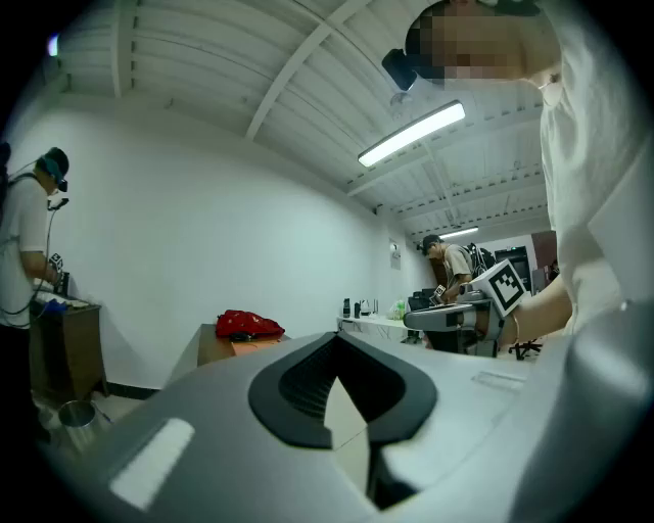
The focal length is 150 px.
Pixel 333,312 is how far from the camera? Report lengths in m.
Roughly 1.91 m

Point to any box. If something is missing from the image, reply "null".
252,346

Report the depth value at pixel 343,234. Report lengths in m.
Roughly 2.22 m

